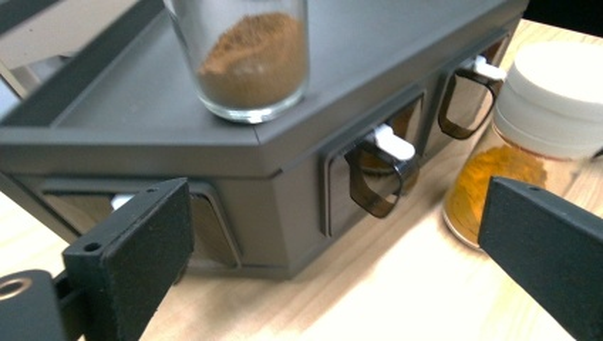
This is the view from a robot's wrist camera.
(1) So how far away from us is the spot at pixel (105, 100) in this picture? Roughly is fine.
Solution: around 17 cm
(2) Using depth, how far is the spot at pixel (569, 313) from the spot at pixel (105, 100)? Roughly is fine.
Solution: around 21 cm
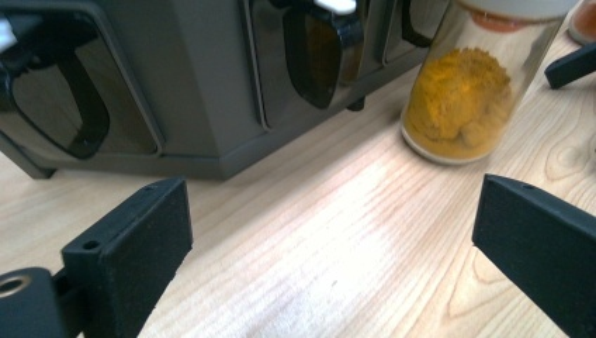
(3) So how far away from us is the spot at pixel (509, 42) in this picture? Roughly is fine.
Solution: around 14 cm
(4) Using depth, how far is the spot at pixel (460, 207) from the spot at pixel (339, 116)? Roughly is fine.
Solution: around 11 cm
